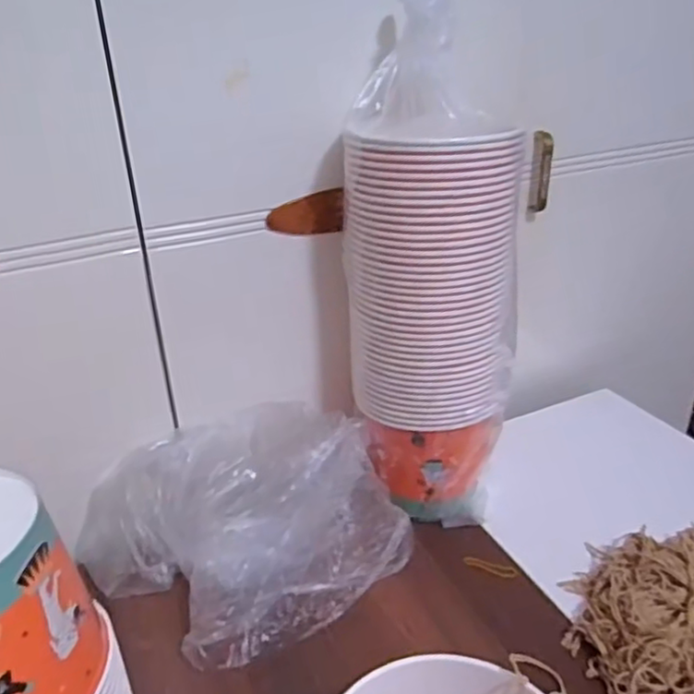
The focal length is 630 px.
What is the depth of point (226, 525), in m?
0.591
